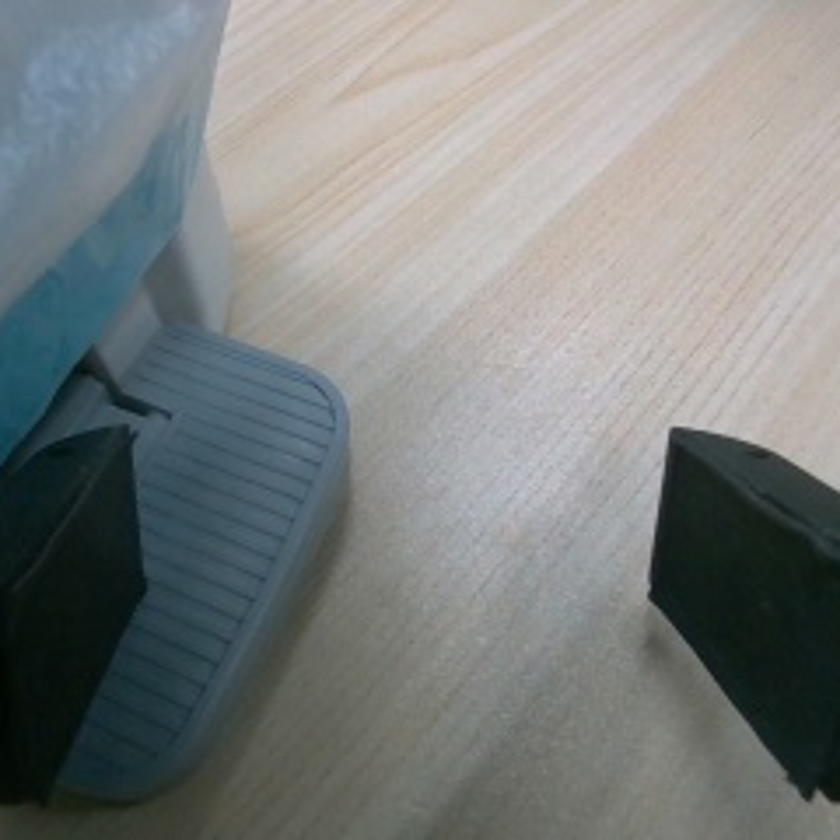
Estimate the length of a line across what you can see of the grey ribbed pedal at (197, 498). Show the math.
Real size ≈ 6.5 cm
Endpoints: (187, 329), (212, 737)
Size in the image = √((212 − 187)² + (737 − 329)²) = 409 px
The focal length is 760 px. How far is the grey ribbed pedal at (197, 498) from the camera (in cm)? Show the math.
Depth = focal length × real size / size in the image = 760 × 6.5 / 409 = 12.1 cm
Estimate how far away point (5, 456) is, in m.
0.085
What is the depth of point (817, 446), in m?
0.124
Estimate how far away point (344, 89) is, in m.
0.197
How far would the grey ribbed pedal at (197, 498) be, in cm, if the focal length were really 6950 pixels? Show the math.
Depth = focal length × real size / size in the image = 6950 × 6.5 / 409 = 110.5 cm
